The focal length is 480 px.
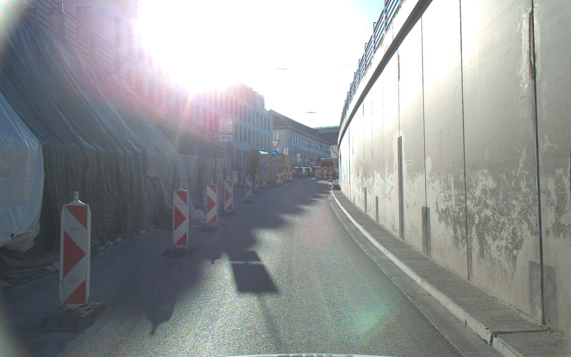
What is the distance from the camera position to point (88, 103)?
37.4 feet

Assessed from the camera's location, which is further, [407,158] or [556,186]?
[407,158]

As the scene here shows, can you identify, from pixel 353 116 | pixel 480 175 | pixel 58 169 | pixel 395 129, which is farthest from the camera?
pixel 353 116

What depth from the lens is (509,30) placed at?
17.4 ft

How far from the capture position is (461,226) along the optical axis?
699 cm

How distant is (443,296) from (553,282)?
1.58 m

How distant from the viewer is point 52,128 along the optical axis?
333 inches

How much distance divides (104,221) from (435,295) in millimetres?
6639

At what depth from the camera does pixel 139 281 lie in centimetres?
686

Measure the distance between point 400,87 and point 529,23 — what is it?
5814 mm

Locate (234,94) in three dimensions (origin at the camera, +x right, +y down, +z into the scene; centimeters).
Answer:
(-917, -1275, 7948)

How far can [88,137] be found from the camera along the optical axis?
32.4 ft

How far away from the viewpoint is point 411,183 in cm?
977

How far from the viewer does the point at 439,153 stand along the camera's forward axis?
795cm

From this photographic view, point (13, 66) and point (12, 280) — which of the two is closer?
point (12, 280)

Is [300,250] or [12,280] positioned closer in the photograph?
[12,280]

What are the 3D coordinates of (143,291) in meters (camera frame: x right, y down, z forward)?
(-1.90, 1.43, 6.23)

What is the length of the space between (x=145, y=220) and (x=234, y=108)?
6858cm

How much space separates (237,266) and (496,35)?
16.7 ft

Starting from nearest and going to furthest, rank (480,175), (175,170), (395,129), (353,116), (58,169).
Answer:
(480,175) → (58,169) → (395,129) → (175,170) → (353,116)

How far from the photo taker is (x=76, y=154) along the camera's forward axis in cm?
855

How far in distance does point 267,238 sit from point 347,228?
3.06 m

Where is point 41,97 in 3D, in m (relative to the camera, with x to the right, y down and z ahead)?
(-4.76, -1.43, 9.19)
